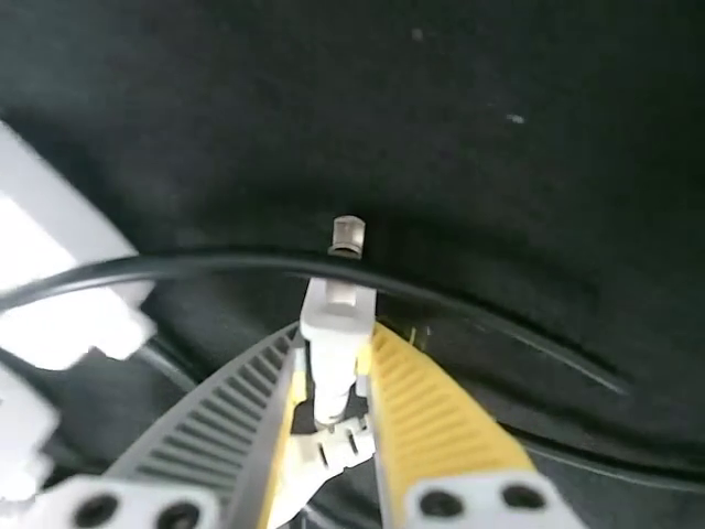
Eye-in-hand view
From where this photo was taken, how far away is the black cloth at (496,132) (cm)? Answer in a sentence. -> The depth of the black cloth at (496,132) is 10.0 centimetres.
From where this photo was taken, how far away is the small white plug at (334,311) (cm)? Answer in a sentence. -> The depth of the small white plug at (334,311) is 10.3 centimetres.
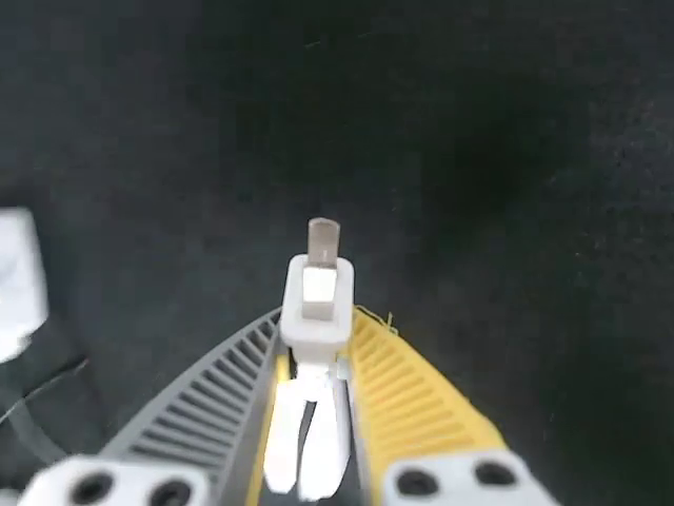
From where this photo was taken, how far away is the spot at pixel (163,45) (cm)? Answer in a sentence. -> The depth of the spot at pixel (163,45) is 17.6 centimetres.
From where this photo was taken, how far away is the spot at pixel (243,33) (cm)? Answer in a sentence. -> The depth of the spot at pixel (243,33) is 16.8 centimetres.
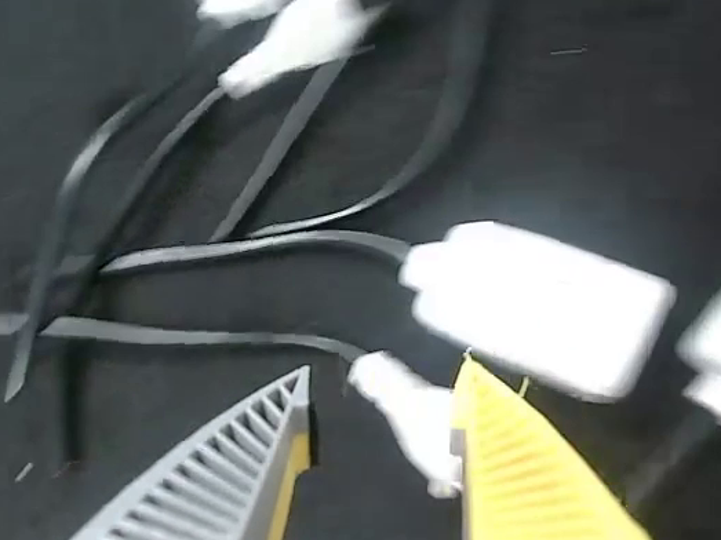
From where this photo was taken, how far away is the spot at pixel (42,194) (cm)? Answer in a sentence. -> The depth of the spot at pixel (42,194) is 20.8 centimetres.
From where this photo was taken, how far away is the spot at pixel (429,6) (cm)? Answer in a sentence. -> The depth of the spot at pixel (429,6) is 20.0 centimetres.
